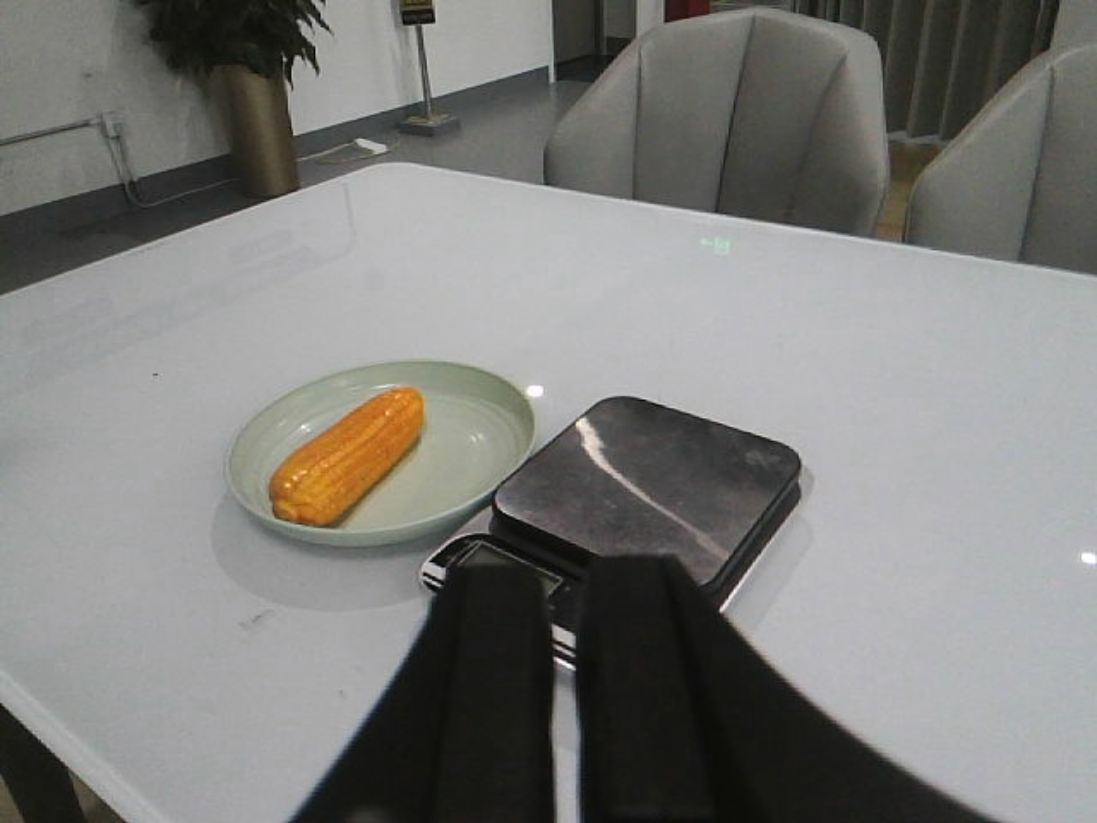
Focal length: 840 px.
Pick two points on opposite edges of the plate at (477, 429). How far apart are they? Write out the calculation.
Actual size ~ 19.3 cm
Edges: (229, 482), (534, 425)
Apparent size = sqrt((534 - 229)**2 + (482 - 425)**2) = 310 px
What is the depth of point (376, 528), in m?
0.459
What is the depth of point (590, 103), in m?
1.232
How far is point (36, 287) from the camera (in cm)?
86.9
